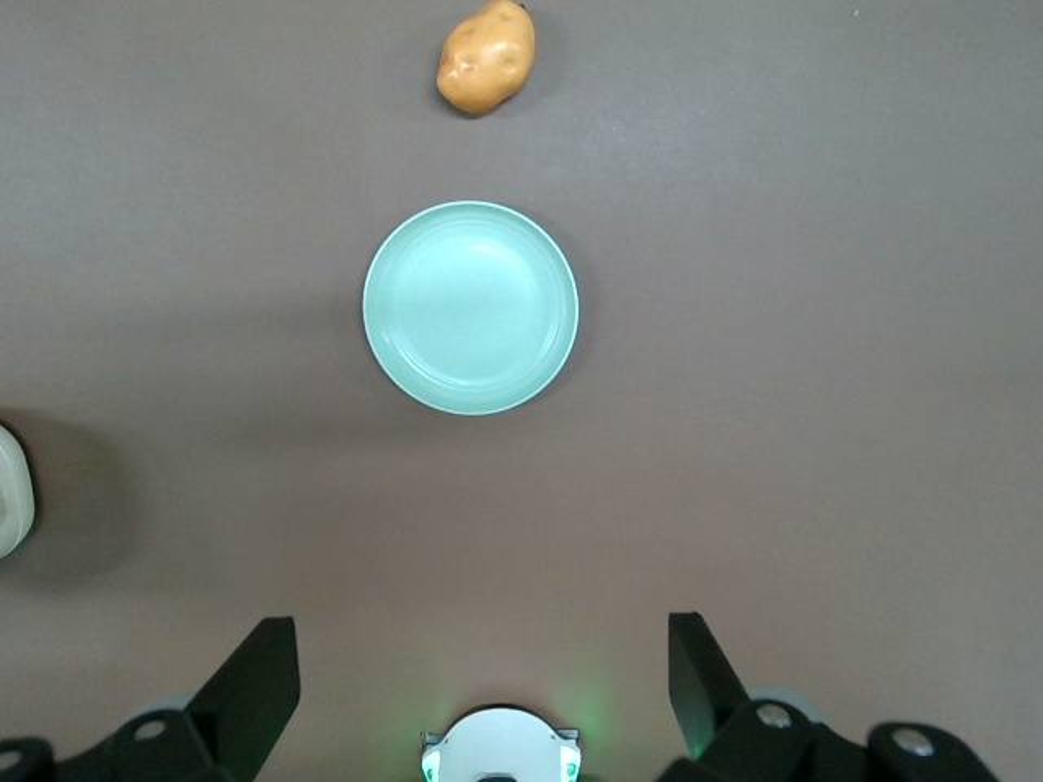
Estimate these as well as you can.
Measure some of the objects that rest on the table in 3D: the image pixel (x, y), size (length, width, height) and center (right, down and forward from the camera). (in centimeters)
- turquoise plate: [471, 308], [19.4, 19.3, 1.9], [-4.7, -7.5, 59.4] cm

